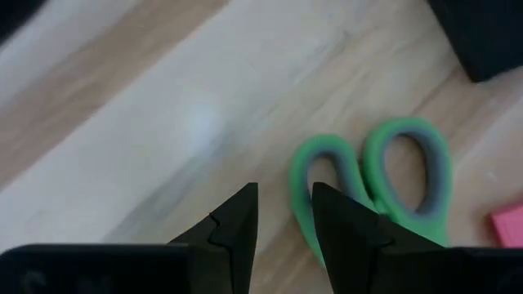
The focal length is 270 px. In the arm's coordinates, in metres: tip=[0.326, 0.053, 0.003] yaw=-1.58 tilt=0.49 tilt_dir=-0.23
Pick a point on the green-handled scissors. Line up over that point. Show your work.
Green-handled scissors: pixel (423, 220)
Spot straight below the gripper: (282, 194)
Gap right in the picture ~ 0.063 m
Gap up in the picture ~ -0.012 m
Picture right, in the arm's axes = (cos(yaw), sin(yaw)) = (cos(-1.58), sin(-1.58)) = (-0.009, -1.000)
Picture up, in the arm's axes = (-sin(yaw), cos(yaw)) = (1.000, -0.009)
Move = gap right * picture right + gap up * picture up = 0.063 * (-0.009, -1.000) + (-0.012) * (1.000, -0.009) = (-0.013, -0.063) m
Target = tip + move = (0.326, 0.053) + (-0.013, -0.063) = (0.313, -0.010) m
Distance to move = sqrt((-0.013)**2 + (-0.063)**2) = 0.064 m
Lined up before the move (within 0.02 m)? 0.064 >= 0.02, so no
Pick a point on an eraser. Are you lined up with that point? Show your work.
Eraser: pixel (507, 217)
Spot straight below the gripper: (282, 194)
Gap right in the picture ~ 0.107 m
Gap up in the picture ~ -0.011 m
Picture right, in the arm's axes = (cos(yaw), sin(yaw)) = (cos(-1.58), sin(-1.58)) = (-0.009, -1.000)
Picture up, in the arm's axes = (-sin(yaw), cos(yaw)) = (1.000, -0.009)
Move = gap right * picture right + gap up * picture up = 0.107 * (-0.009, -1.000) + (-0.011) * (1.000, -0.009) = (-0.012, -0.107) m
Target = tip + move = (0.326, 0.053) + (-0.012, -0.107) = (0.314, -0.054) m
Distance to move = sqrt((-0.012)**2 + (-0.107)**2) = 0.108 m
Lined up (within 0.02 m)? 0.108 >= 0.02, so no
